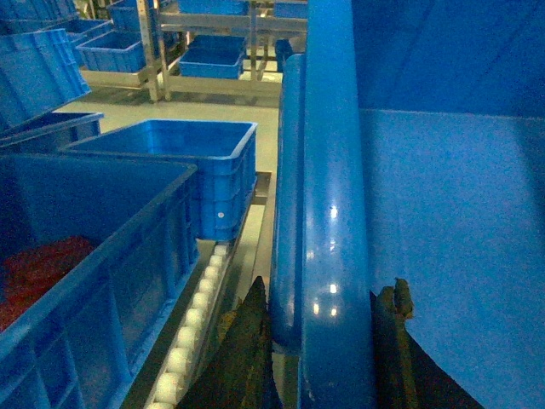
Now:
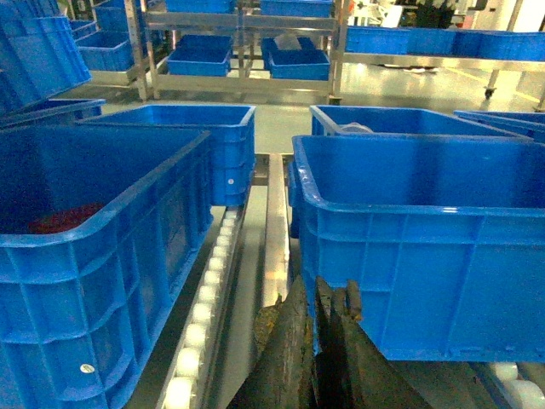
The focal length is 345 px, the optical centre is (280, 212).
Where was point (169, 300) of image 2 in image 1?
[129, 375]
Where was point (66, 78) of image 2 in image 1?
[61, 94]
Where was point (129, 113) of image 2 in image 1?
[123, 131]
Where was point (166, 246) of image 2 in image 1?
[129, 313]
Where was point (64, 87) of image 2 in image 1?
[58, 103]
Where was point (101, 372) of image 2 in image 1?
out of view
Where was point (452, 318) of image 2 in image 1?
out of view
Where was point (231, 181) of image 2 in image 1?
[221, 215]
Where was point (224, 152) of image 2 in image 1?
[213, 185]
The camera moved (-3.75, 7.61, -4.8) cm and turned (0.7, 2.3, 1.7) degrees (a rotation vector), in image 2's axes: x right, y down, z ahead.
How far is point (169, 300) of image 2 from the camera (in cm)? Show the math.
Same point in image 1: (129, 375)
Lens distortion: small
Corrected for the turn = (129, 375) rotated by (-0.7, -2.3, -1.7) degrees = (116, 388)
Disparity in y = 388 - 300 = 88 px
Pixels from centre = 388 - 212 = 176 px
Depth = (focal length * move down - pixels from centre * move ahead) / disparity = (345 * 7.61 - 176 * (-4.8)) / 88 = (2625.45 - (-844.8)) / 88 = 3470.25 / 88 = 39.4 cm
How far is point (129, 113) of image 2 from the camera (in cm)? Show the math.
Same point in image 1: (123, 131)
Lens distortion: small
Corrected for the turn = (123, 131) rotated by (-0.7, -2.3, -1.7) degrees = (104, 139)
Disparity in y = 139 - 113 = 26 px
Pixels from centre = 139 - 212 = -73 px
Depth = (focal length * move down - pixels from centre * move ahead) / disparity = (345 * 7.61 - (-73) * (-4.8)) / 26 = (2625.45 - 350.4) / 26 = 2275.05 / 26 = 87.5 cm
